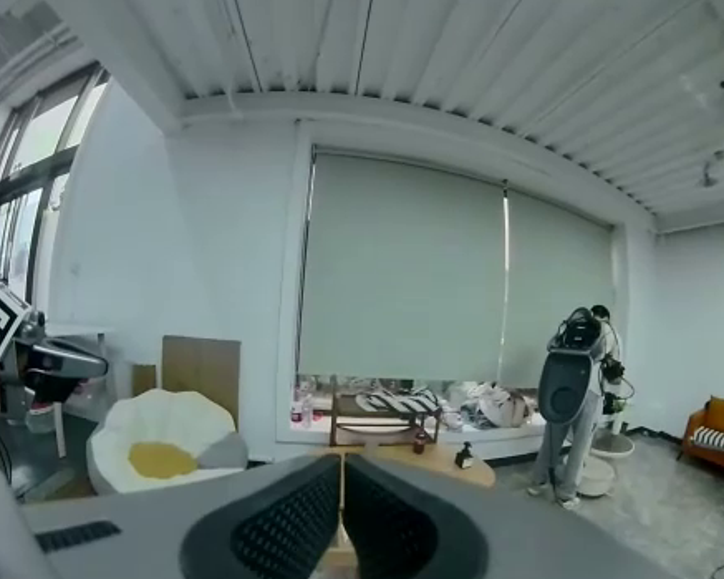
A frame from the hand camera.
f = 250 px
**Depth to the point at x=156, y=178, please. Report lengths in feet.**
5.3

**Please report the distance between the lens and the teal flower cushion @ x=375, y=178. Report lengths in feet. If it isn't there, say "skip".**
skip

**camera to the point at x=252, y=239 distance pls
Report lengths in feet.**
5.5

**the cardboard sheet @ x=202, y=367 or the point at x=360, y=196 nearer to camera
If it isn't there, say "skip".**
cardboard sheet @ x=202, y=367

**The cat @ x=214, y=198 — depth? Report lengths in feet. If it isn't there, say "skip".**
skip

